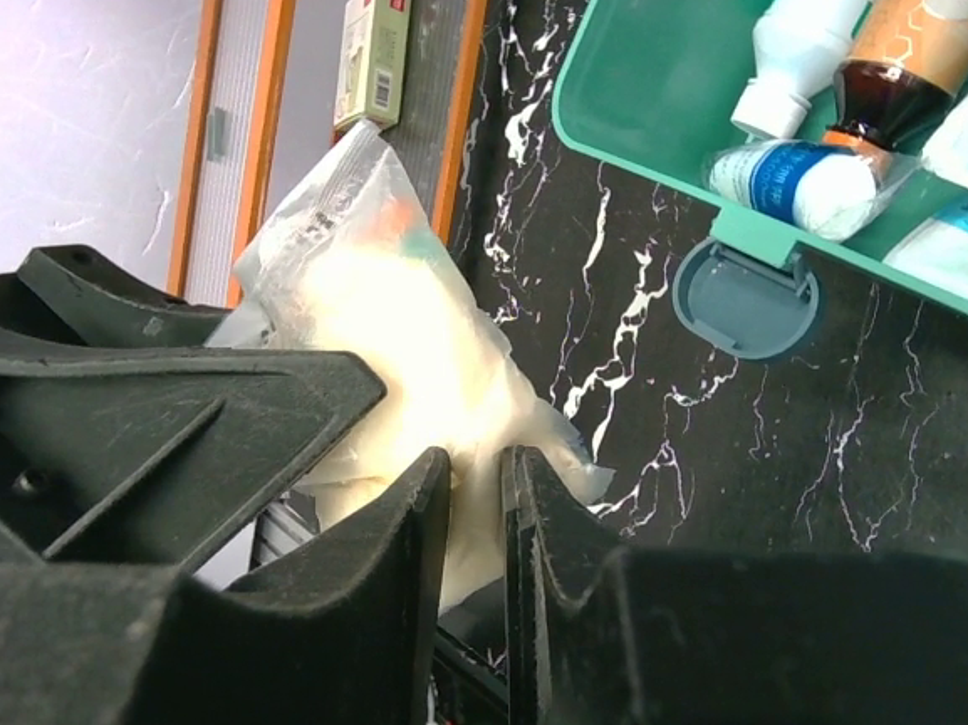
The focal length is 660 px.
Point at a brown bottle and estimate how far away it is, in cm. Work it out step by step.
Location: (930, 29)
Opposite edges: (866, 23), (964, 82)
Apparent size = √((964 - 866)² + (82 - 23)²) = 114 px
Actual size ≈ 4.2 cm
Depth = focal length × actual size / apparent size = 660 × 4.2 / 114 = 24.3 cm
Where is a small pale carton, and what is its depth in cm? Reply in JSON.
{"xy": [378, 12], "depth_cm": 53.1}
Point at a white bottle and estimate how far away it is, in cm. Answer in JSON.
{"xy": [802, 37], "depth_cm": 26.9}
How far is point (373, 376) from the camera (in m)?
0.142
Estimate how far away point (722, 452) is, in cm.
32.8
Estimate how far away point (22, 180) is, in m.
0.513
